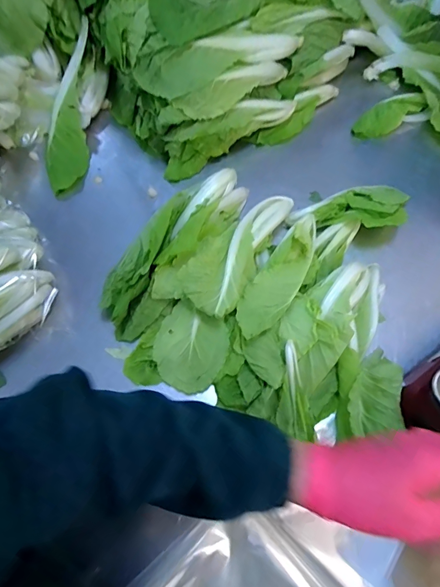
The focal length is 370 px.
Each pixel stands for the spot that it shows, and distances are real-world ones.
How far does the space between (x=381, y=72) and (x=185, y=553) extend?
2.730 feet

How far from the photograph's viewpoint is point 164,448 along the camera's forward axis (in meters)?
0.30

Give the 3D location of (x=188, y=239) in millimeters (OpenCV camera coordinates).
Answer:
(-43, -74, 507)

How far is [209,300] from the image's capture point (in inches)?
19.63

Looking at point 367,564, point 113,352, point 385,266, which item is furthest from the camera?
point 385,266

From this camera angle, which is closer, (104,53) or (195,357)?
(195,357)

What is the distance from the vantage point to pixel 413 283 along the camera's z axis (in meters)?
0.57

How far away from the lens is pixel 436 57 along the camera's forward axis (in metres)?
0.67

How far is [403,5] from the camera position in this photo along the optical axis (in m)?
0.69

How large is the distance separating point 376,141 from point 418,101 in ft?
0.34

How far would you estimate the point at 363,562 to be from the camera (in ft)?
1.38

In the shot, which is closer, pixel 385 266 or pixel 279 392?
pixel 279 392

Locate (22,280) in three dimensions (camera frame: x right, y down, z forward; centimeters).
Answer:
(-26.1, -1.7, 49.3)

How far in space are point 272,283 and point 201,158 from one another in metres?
0.26

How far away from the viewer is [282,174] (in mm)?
661

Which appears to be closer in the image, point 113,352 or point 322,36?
point 113,352

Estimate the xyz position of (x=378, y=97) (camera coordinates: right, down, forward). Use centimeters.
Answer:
(29.6, -36.7, 69.7)

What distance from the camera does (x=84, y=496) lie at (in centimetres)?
27.7

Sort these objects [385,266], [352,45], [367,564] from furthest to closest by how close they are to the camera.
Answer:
[352,45] → [385,266] → [367,564]

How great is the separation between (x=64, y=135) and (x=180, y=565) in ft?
2.16

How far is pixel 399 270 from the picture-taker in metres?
0.58

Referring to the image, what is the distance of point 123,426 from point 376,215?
475mm

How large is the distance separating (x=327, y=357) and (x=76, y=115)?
56.8 cm
